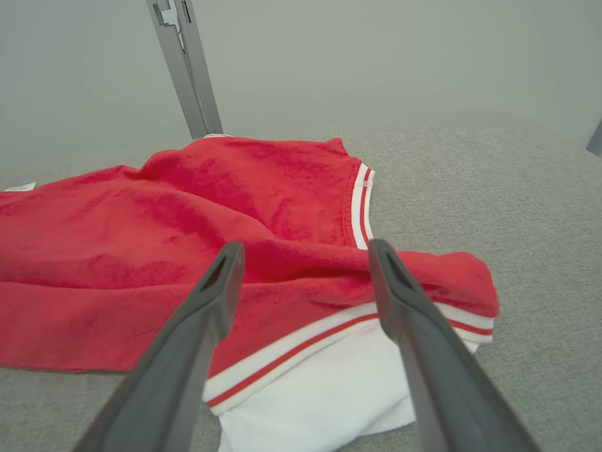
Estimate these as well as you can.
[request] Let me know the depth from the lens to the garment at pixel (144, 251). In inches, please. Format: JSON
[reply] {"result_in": 9}
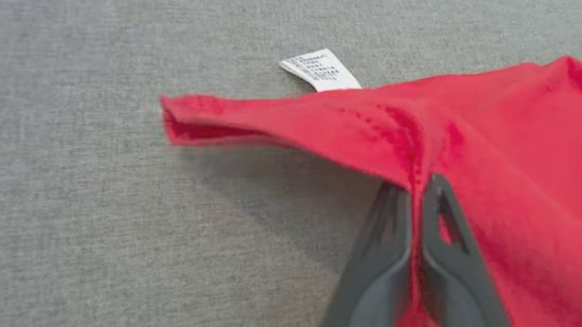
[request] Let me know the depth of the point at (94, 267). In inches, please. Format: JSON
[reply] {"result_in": 6}
